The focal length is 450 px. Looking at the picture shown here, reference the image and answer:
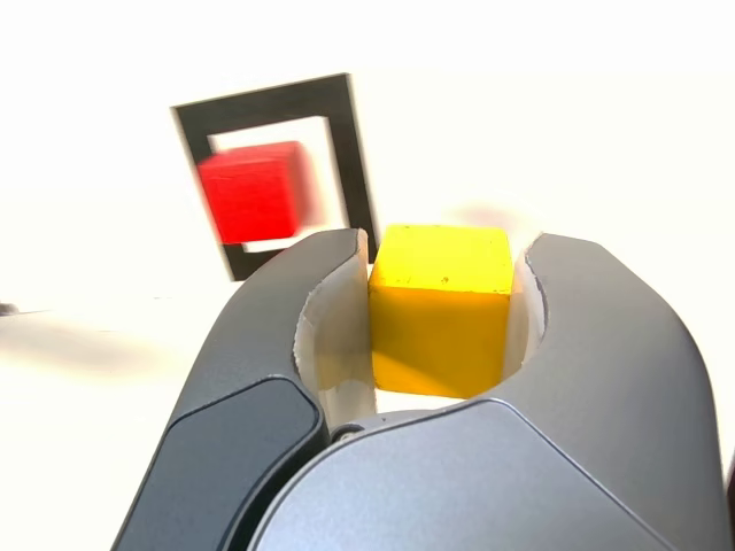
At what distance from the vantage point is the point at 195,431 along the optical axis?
6.8cm

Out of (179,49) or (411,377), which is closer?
(411,377)

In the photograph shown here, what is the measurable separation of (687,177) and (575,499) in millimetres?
249

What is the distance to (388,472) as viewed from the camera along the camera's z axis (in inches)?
2.17

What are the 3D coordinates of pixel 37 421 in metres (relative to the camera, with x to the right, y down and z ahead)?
(-0.265, 0.118, 0.359)

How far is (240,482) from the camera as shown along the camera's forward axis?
0.06 meters

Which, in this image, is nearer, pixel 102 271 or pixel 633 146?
pixel 633 146

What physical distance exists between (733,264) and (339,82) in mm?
246

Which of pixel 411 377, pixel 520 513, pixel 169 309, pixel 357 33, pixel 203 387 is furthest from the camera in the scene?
pixel 169 309

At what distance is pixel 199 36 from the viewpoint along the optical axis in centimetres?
22.0

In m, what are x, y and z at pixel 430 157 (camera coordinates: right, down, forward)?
(0.035, -0.063, 0.240)

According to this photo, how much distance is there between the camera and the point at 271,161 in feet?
0.68

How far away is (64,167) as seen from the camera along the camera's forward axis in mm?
257

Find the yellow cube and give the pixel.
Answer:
[440, 310]

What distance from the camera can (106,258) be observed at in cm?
28.3

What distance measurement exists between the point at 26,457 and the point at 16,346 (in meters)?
0.12

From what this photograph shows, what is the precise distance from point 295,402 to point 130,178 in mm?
237

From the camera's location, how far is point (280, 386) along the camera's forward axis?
0.237 ft
